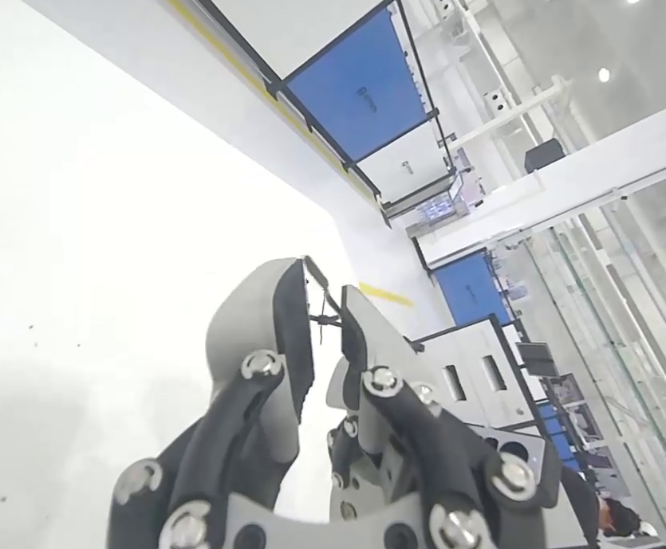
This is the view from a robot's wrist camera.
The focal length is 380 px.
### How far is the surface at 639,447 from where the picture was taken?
4.38 m.

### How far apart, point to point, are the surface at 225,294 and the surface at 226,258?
0.05 m.

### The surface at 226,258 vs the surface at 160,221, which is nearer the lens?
The surface at 160,221.

